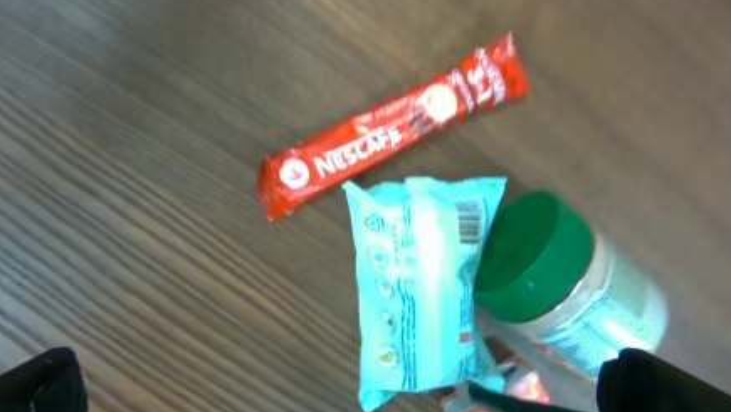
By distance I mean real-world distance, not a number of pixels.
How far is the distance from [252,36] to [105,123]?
0.085 m

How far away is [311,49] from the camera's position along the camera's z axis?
278mm

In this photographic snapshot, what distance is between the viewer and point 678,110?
1.060ft

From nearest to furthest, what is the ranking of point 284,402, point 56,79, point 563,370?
1. point 56,79
2. point 284,402
3. point 563,370

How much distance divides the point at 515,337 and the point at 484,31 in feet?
0.578

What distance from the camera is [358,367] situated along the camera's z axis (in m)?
0.311

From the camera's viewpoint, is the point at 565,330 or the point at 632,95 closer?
the point at 565,330

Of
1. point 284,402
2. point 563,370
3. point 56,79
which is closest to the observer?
point 56,79

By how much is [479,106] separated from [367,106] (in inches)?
2.34

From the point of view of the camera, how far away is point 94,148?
266mm

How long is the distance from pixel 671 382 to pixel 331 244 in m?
0.224

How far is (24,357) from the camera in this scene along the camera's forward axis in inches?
10.89

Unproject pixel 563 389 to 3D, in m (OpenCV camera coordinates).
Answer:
(0.121, 0.112, 0.339)

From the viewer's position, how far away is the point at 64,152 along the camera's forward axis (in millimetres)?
263

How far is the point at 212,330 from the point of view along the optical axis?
293mm

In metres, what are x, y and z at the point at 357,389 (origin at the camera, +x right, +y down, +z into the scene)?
(-0.005, 0.104, 0.314)

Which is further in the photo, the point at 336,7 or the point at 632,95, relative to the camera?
the point at 632,95

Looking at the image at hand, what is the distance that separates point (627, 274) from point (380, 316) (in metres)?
0.122

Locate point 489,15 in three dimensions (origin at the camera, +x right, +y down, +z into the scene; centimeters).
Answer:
(6.7, -10.3, 29.2)

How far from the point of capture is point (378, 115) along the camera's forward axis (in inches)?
11.05

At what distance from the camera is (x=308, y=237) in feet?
0.964

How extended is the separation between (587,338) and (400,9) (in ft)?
0.615
